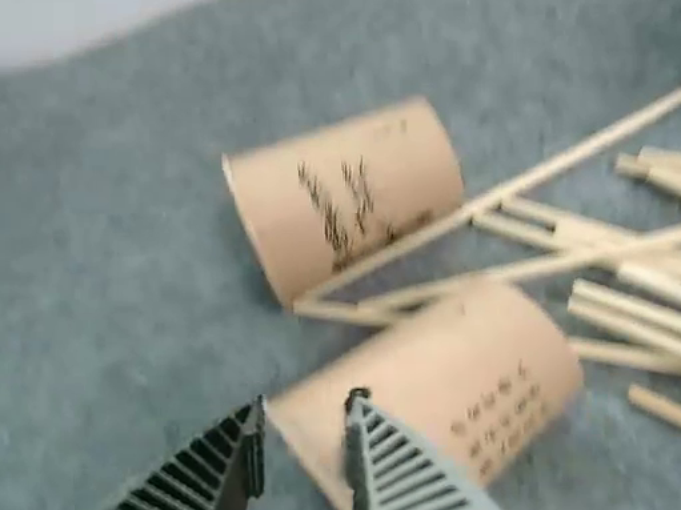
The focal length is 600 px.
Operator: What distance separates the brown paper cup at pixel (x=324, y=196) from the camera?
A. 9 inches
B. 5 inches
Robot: A.
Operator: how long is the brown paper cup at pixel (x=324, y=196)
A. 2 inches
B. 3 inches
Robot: B.
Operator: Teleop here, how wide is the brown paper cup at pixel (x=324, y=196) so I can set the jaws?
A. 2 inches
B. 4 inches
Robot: A.
